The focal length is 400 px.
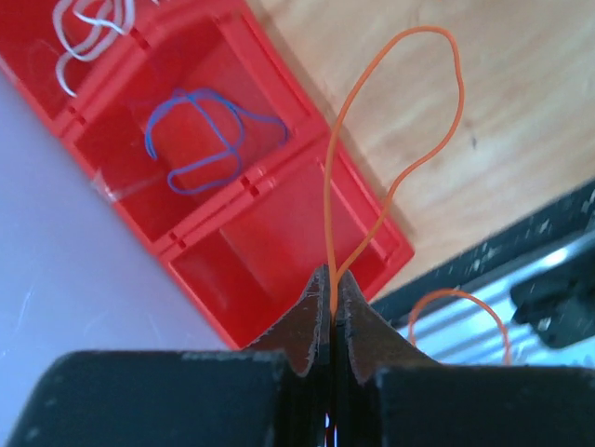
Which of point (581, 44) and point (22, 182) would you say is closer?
point (581, 44)

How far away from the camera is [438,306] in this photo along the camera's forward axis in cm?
36.5

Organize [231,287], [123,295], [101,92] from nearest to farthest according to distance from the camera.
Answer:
[101,92]
[123,295]
[231,287]

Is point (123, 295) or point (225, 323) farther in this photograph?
point (225, 323)

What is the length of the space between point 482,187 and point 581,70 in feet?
0.340

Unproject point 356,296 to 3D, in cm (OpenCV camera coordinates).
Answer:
(1.6, 2.0, 10.9)

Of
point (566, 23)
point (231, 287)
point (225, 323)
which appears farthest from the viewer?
point (231, 287)

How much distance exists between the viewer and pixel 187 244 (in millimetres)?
340

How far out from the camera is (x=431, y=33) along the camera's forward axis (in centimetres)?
28.1

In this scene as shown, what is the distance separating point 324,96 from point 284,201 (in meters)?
0.103

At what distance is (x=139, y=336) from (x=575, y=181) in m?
0.354

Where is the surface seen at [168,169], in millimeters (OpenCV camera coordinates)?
(-124, -53, 405)

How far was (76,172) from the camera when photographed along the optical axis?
359mm

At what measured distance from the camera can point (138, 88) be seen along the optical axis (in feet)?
1.064

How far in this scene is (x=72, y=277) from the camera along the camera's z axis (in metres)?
0.312

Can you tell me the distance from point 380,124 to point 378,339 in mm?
266

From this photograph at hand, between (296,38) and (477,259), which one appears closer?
(296,38)

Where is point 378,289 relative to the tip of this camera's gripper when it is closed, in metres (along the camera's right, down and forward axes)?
(0.050, 0.032, 0.159)

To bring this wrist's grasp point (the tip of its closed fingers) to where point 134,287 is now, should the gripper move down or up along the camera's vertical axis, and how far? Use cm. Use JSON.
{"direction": "down", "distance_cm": 3.3}

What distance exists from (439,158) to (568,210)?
11.2cm

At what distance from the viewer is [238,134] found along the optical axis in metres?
0.369

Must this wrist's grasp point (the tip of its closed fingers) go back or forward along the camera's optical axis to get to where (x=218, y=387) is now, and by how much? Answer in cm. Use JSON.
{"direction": "back", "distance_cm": 11.6}

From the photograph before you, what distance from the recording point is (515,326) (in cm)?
34.1

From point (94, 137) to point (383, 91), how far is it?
241mm

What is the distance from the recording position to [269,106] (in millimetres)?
348

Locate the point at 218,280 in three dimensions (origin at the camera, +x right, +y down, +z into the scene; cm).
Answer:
(-7.4, 5.4, 38.8)

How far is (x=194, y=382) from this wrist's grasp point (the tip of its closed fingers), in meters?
0.117
